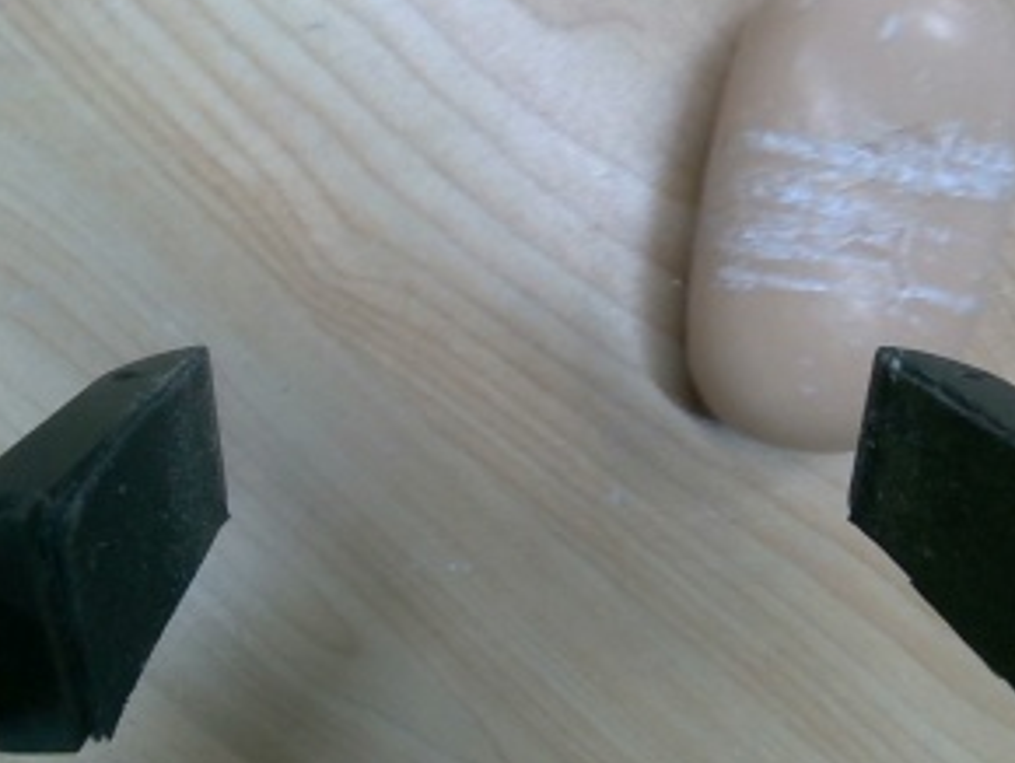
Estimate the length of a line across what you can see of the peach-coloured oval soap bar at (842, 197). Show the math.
Actual span ≈ 5.4 cm
Opposite edges: (707, 172), (1003, 227)
Span in the image = √((1003 − 707)² + (227 − 172)²) = 301 px
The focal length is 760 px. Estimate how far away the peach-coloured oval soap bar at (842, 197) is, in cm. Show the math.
Depth = focal length × actual span ÷ span in the image = 760 × 5.4 ÷ 301 = 13.6 cm
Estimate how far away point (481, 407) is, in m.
0.156
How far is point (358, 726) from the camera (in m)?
0.165
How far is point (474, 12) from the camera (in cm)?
14.4
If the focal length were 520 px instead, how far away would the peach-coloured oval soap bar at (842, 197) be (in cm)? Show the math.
Depth = focal length × actual span ÷ span in the image = 520 × 5.4 ÷ 301 = 9.3 cm
